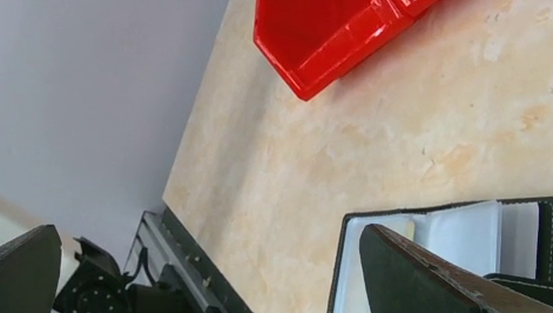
Depth-wise, which is further back, pixel column 189, row 311 or pixel column 121, row 197?
=> pixel column 121, row 197
What's the distance from my viewpoint to pixel column 222, row 155?
=> ~62.7 cm
Tell me the distance from the viewpoint to pixel column 89, row 115.
=> ~79.2 cm
